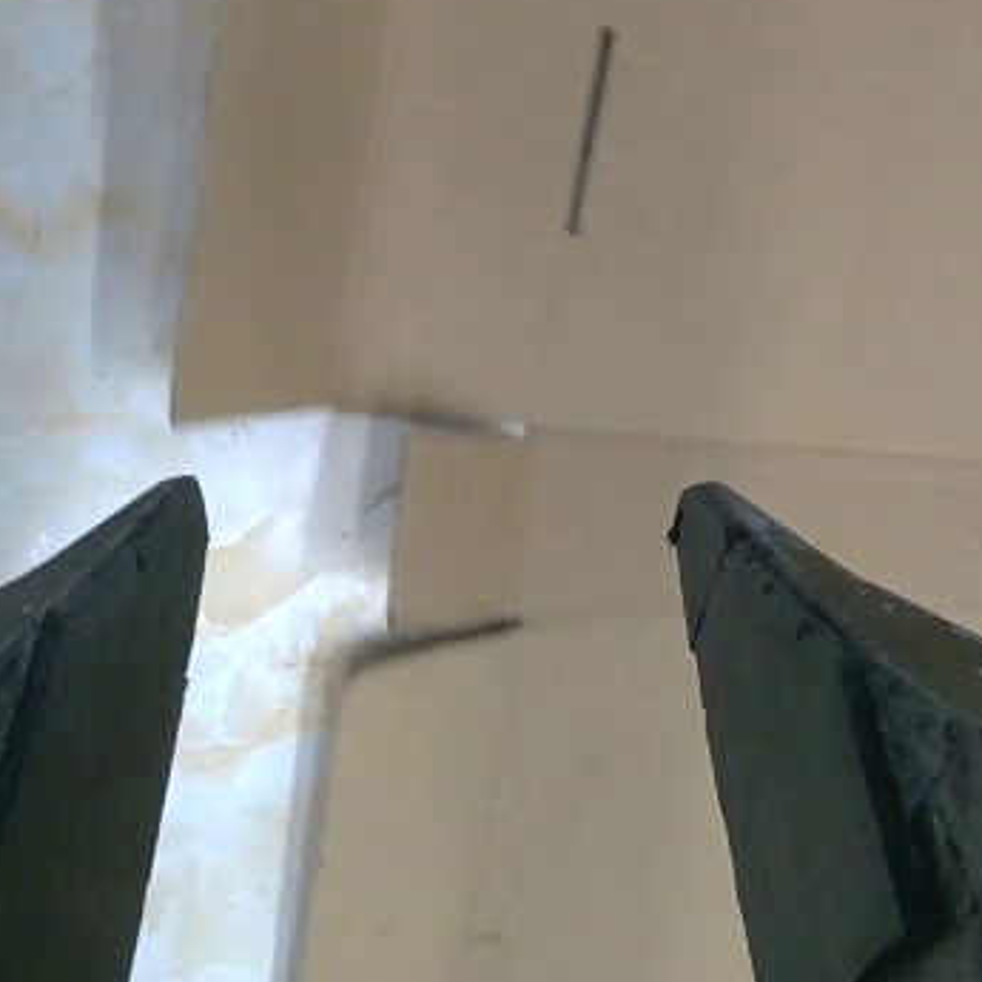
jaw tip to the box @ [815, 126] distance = 25.6 centimetres
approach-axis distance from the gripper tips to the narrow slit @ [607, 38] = 20.1 centimetres
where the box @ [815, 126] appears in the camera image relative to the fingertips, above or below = above
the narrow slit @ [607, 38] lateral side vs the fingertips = right
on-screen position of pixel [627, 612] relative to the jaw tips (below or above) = below
